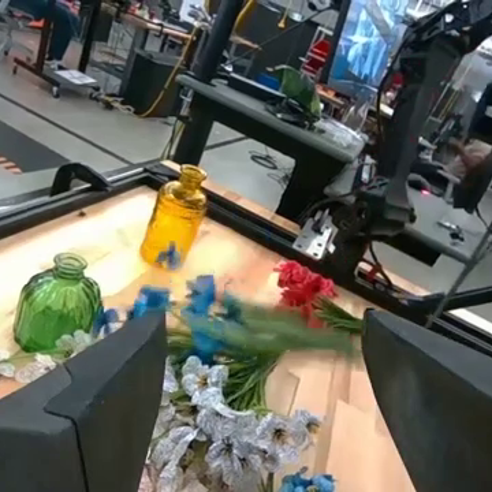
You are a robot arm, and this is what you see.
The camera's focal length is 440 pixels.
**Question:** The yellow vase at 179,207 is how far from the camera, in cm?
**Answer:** 54.0

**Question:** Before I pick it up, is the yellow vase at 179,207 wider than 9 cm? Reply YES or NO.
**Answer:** NO

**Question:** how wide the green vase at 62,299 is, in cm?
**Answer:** 7.2

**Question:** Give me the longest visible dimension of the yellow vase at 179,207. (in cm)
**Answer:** 12.8

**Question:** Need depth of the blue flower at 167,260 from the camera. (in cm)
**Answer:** 56.5

